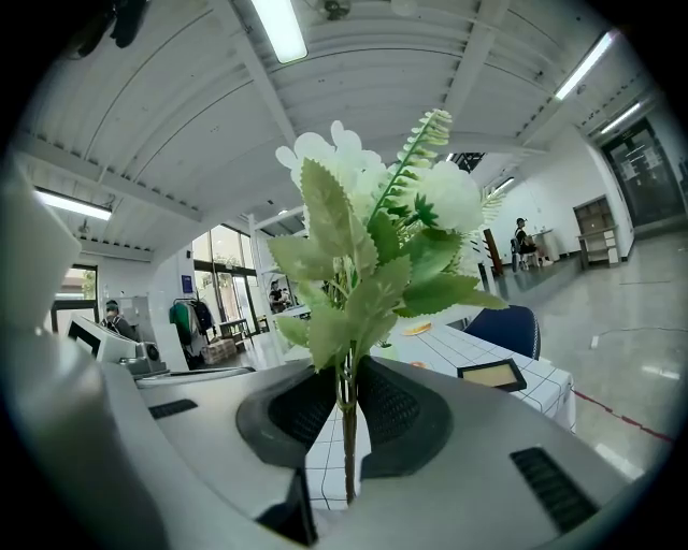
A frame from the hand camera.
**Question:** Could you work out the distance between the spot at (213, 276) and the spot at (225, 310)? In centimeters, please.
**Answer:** Around 113.1 cm, point to point.

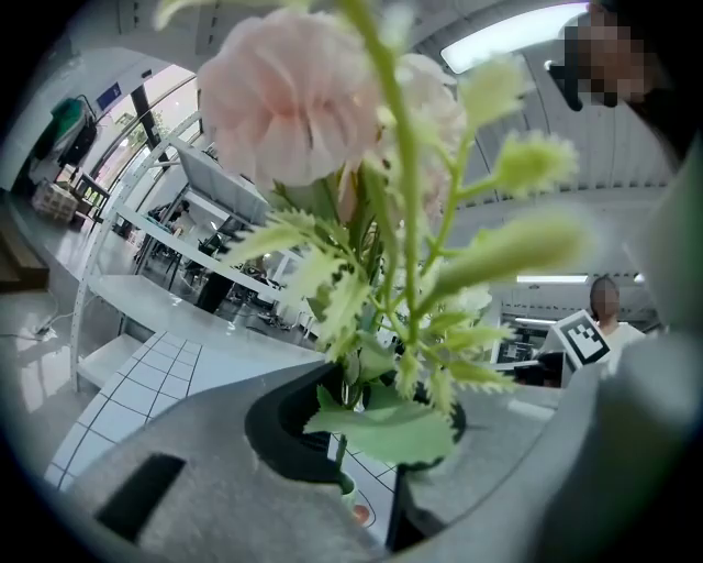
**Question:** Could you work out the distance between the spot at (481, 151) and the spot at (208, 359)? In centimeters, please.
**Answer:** Around 247.8 cm, point to point.

